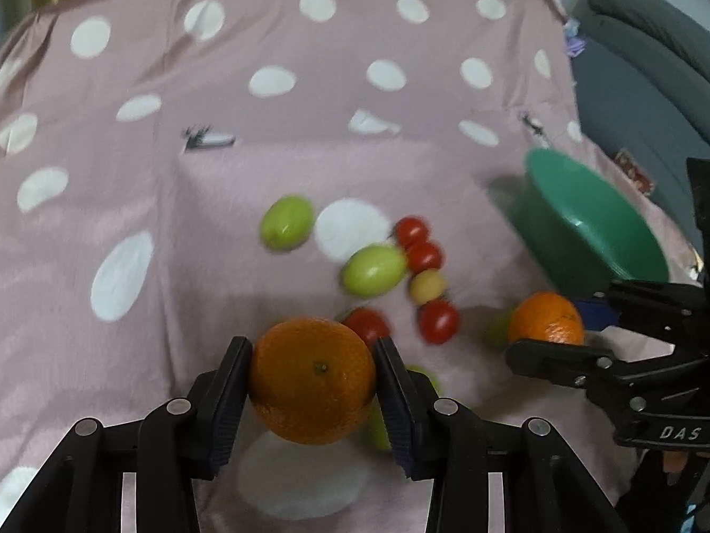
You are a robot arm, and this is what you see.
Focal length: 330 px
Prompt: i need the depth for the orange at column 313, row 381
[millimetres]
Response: 92

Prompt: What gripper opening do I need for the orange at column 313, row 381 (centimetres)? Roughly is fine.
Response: 4

